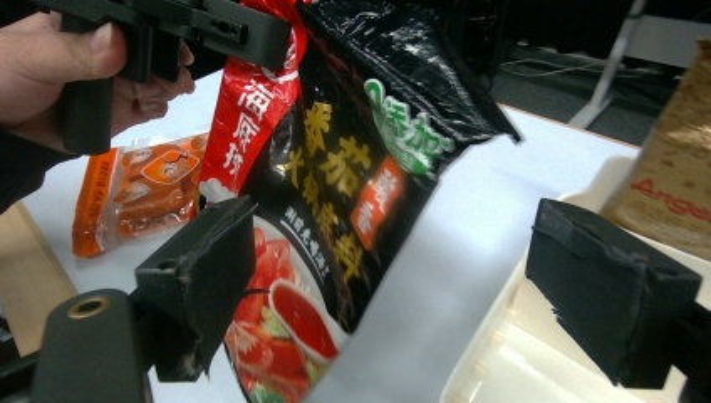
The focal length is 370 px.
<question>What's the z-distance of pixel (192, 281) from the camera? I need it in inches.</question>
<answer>2.5in</answer>
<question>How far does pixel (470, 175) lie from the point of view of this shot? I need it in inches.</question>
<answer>15.5in</answer>
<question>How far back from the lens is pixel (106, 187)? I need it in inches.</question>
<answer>15.4in</answer>
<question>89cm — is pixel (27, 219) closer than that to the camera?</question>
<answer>yes</answer>
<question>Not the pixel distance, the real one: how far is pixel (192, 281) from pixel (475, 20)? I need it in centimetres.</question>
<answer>188.3cm</answer>
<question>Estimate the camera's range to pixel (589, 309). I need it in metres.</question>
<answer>0.074m</answer>
